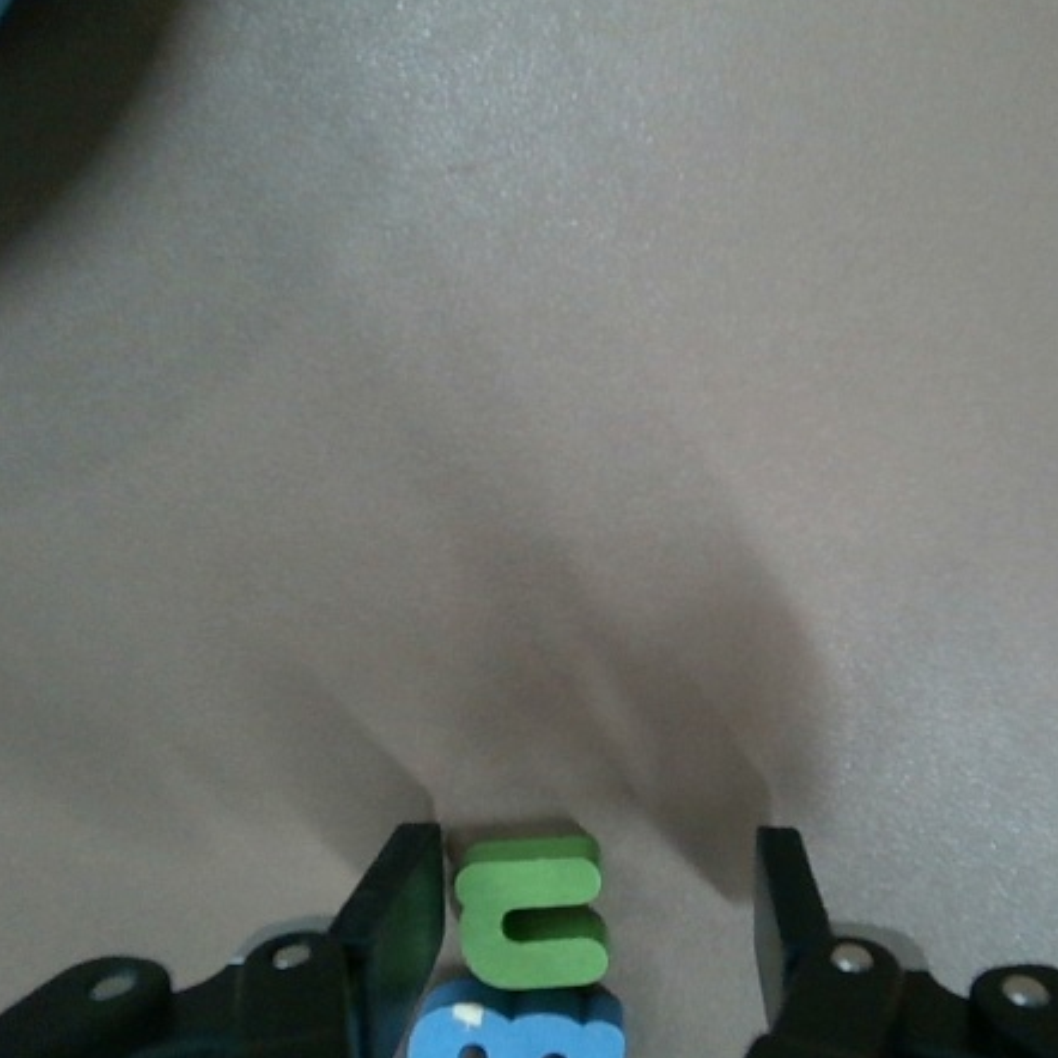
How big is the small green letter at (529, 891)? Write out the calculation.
Real size ≈ 2.5 cm
Edge pixels: (526, 838), (535, 987)
Size in the image = √((535 - 526)² + (987 - 838)²) = 149 px
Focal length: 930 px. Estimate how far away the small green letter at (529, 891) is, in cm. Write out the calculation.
Depth = focal length · real size / size in the image = 930 · 2.5 / 149 = 15.6 cm
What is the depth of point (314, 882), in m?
0.158
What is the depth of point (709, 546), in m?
0.152
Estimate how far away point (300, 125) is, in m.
0.141
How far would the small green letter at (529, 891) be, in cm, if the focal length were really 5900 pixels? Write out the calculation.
Depth = focal length · real size / size in the image = 5900 · 2.5 / 149 = 99.0 cm
